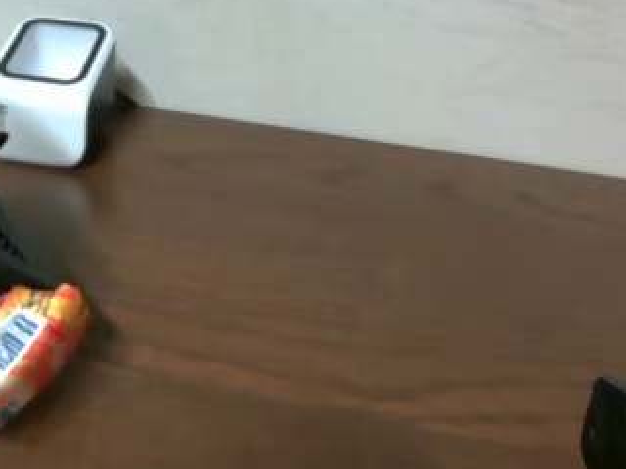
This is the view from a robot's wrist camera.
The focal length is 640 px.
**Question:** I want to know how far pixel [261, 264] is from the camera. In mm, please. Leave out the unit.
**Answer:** 418

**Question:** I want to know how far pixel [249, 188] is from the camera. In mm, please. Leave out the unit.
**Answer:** 502

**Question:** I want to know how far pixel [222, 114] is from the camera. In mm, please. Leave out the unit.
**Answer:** 619

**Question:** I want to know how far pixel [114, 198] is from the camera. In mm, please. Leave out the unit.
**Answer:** 461

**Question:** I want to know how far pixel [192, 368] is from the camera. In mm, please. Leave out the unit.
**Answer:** 331

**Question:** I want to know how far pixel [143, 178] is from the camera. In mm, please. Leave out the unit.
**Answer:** 490

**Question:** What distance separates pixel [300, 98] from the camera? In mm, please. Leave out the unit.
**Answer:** 606

